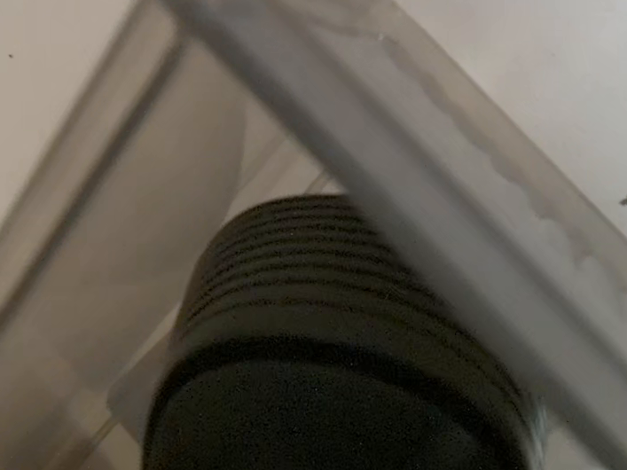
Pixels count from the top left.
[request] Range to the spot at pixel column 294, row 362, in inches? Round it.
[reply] Roughly 3 in.
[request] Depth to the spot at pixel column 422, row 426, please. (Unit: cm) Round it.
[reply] Maybe 8 cm.
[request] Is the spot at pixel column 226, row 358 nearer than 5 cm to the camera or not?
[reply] No.
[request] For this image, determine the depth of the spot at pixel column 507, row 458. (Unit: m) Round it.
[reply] Around 0.08 m.
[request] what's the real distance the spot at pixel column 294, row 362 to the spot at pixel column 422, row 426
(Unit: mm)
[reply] About 17 mm apart.
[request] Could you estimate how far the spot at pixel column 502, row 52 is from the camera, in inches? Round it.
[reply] Looks like 6 in.
